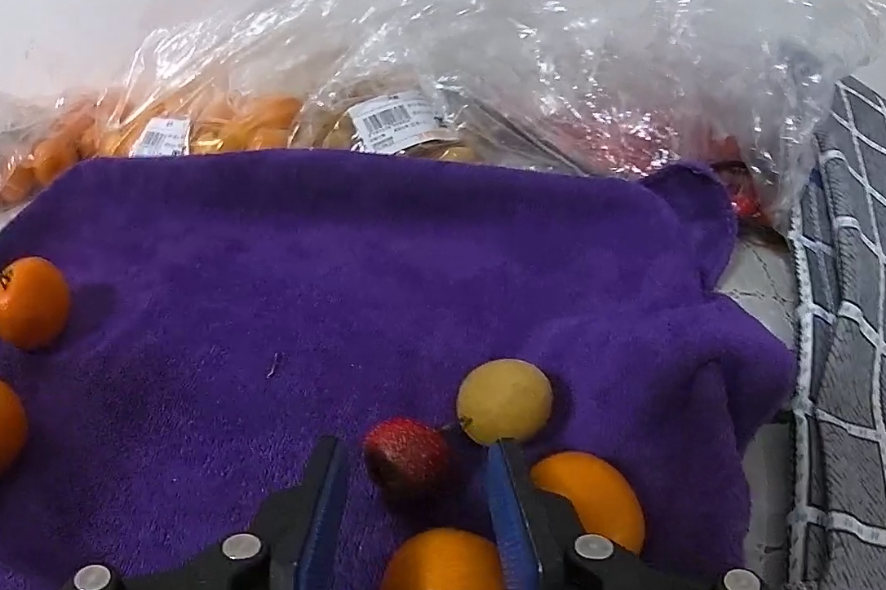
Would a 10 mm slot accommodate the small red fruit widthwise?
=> No.
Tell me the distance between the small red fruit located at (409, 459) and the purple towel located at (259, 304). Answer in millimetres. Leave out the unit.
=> 103
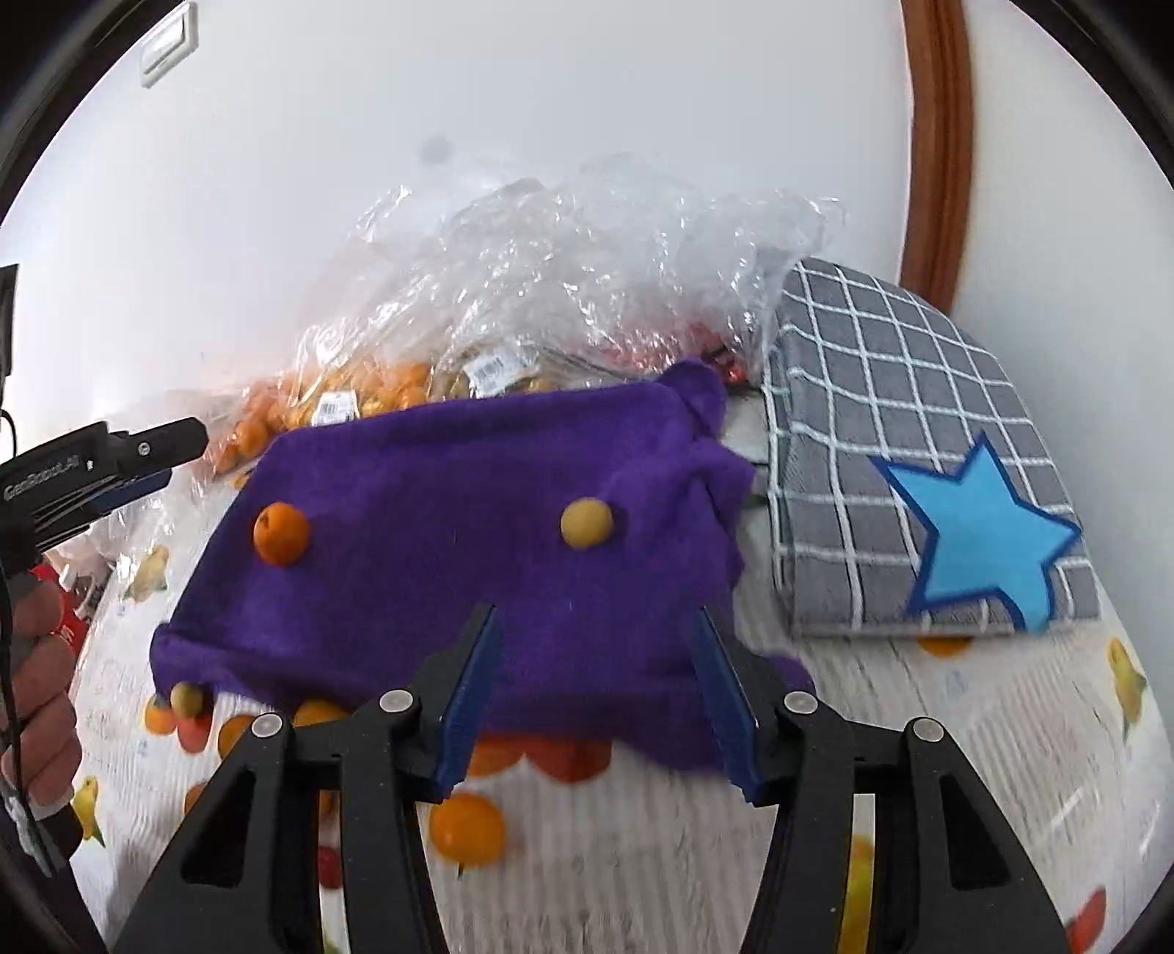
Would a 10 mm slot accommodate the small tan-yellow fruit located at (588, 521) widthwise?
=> No.
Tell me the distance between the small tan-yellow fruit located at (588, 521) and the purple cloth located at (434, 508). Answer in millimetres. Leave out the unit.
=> 113
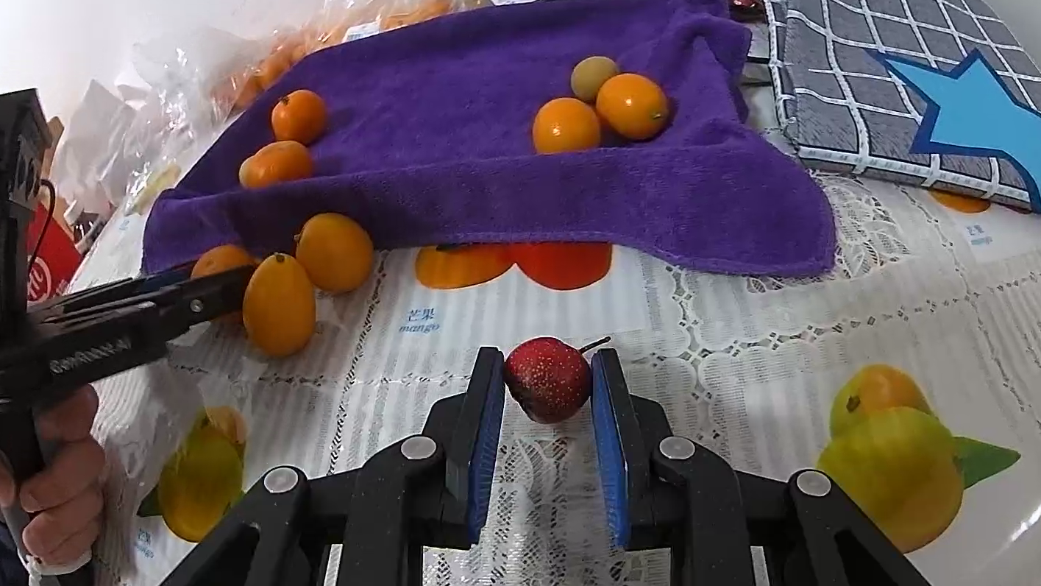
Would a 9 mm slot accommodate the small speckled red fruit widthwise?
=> No.
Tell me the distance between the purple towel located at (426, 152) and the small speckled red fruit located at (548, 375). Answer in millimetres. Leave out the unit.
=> 169
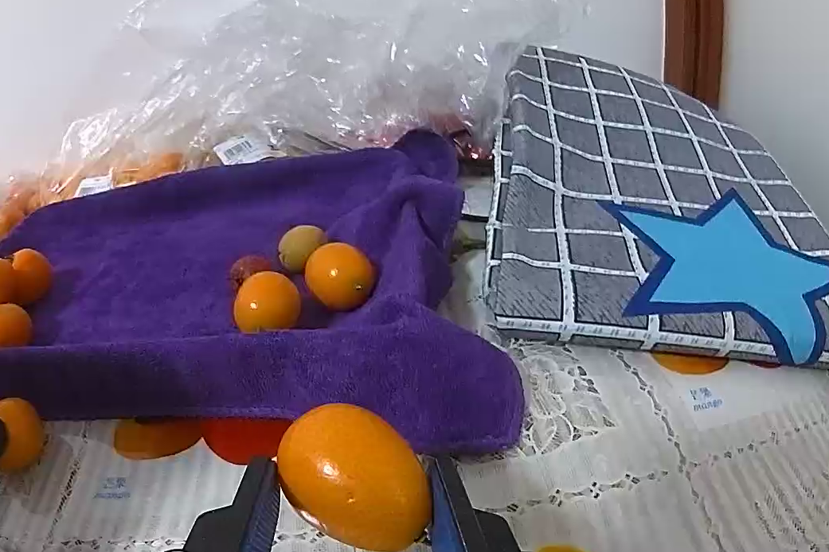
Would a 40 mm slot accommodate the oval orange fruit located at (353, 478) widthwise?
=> Yes.
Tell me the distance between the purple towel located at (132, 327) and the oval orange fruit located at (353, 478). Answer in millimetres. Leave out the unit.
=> 196
